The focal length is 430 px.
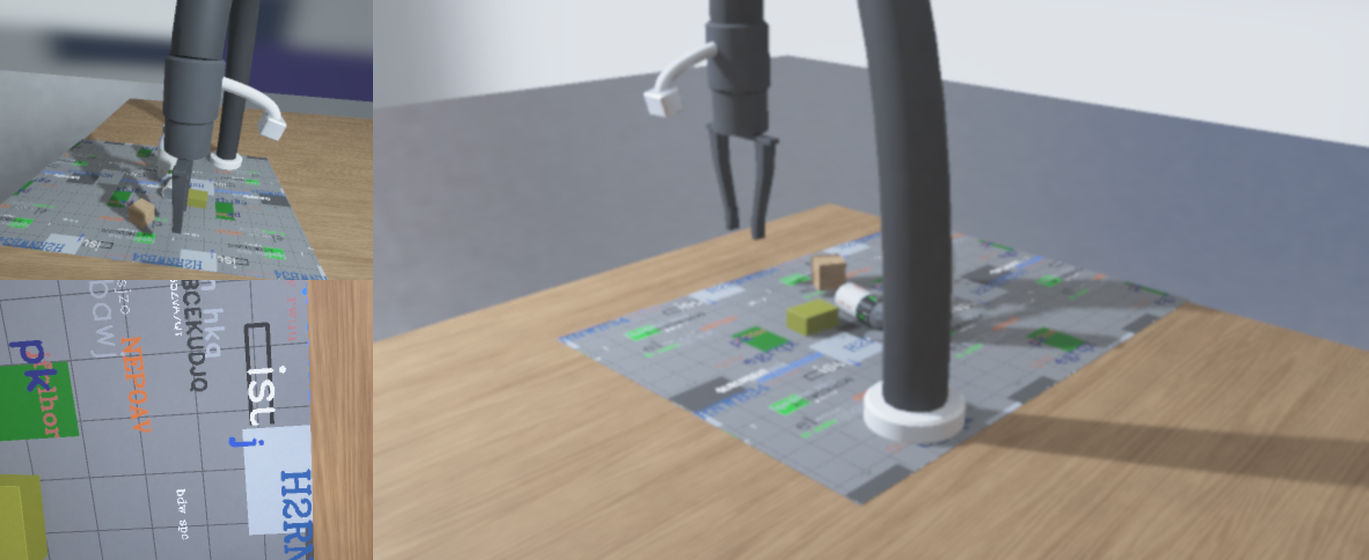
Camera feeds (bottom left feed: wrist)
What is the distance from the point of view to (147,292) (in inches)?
8.61

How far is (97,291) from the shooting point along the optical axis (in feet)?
0.729

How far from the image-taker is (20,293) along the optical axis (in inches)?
8.99

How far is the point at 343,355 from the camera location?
0.686 ft
